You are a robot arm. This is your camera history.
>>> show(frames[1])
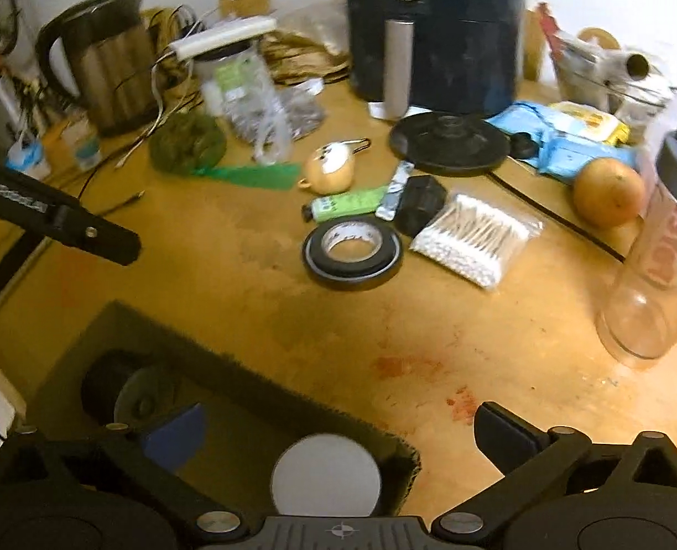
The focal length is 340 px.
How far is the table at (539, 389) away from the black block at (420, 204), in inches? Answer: 5.9
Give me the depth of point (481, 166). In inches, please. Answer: 10.8
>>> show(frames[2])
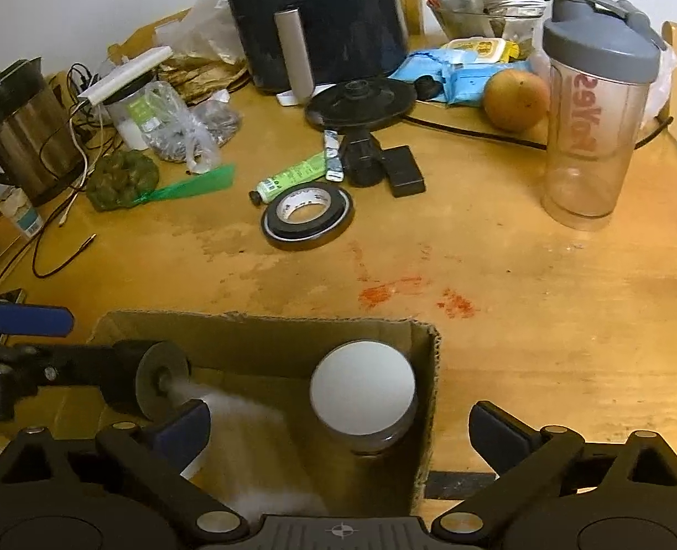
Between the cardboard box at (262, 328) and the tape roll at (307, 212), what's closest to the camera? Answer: cardboard box
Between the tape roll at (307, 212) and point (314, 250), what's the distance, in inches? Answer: 1.5
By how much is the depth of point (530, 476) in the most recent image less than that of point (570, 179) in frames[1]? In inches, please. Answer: 7.7
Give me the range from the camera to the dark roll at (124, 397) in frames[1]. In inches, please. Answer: 6.1
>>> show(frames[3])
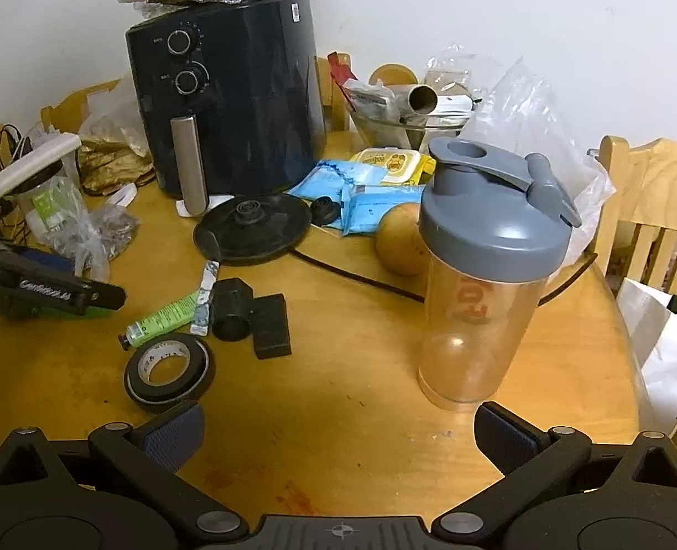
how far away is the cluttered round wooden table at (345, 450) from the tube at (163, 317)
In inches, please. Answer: 6.9
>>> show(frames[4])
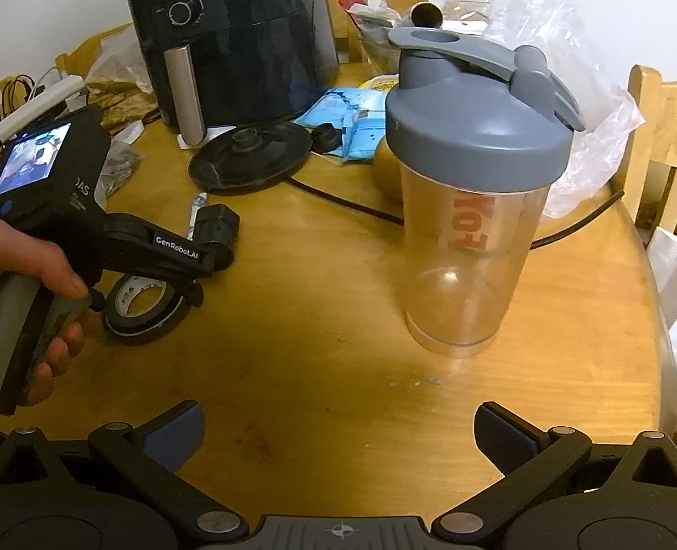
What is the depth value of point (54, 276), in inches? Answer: 5.5
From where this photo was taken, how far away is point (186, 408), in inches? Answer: 4.1
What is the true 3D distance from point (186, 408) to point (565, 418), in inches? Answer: 8.2
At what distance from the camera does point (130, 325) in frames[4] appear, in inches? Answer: 8.8
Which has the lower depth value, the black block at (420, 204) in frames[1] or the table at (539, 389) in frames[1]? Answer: table
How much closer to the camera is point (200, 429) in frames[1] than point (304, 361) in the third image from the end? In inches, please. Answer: 3.2
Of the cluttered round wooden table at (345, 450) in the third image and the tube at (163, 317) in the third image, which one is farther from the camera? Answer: tube
